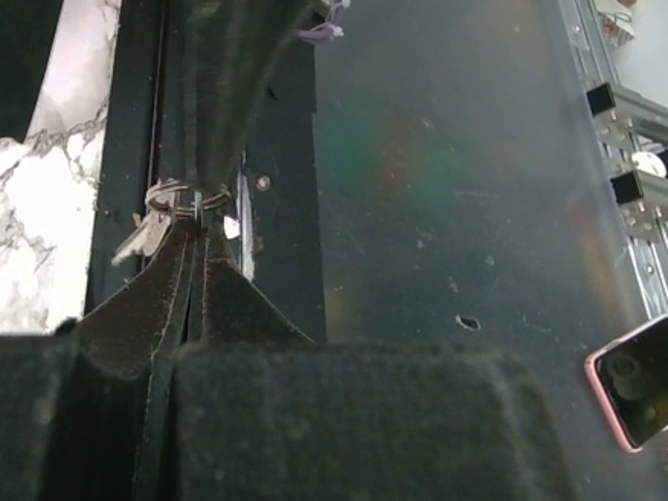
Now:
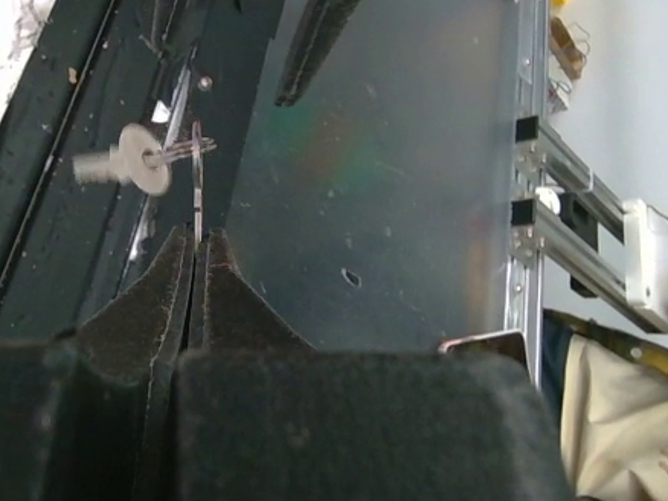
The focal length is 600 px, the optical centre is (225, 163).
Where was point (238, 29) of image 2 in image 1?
[279, 116]
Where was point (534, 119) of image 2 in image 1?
[606, 87]
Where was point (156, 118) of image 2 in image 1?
[228, 234]
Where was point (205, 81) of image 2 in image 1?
[262, 181]
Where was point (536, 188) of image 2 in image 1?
[631, 155]
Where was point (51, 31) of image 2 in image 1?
[106, 187]
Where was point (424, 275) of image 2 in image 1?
[543, 292]
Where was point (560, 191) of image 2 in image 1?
[660, 150]
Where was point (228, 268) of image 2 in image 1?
on the gripper
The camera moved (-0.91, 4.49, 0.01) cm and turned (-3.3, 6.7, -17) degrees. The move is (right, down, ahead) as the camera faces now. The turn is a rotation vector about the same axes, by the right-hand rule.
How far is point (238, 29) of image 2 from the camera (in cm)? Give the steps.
In image 1: (279, 116)
Lens distortion: small
Corrected for the turn = (279, 116) rotated by (3.3, -6.7, 17) degrees = (226, 89)
Parallax in y = 89 - 29 = 60 px
Pixels from centre = 89 - 163 = -74 px
Depth = (focal length × move down - pixels from centre × move ahead) / parallax = (600 × 4.49 - (-74) × 0.01) / 60 = (2694 - (-0.74)) / 60 = 2694.74 / 60 = 44.9 cm
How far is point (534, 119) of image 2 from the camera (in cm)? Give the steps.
In image 1: (606, 87)
Lens distortion: small
Corrected for the turn = (606, 87) rotated by (3.3, -6.7, 17) degrees = (526, 156)
Parallax in y = 156 - 119 = 37 px
Pixels from centre = 156 - 163 = -7 px
Depth = (focal length × move down - pixels from centre × move ahead) / parallax = (600 × 4.49 - (-7) × 0.01) / 37 = (2694 - (-0.07)) / 37 = 2694.07 / 37 = 72.8 cm
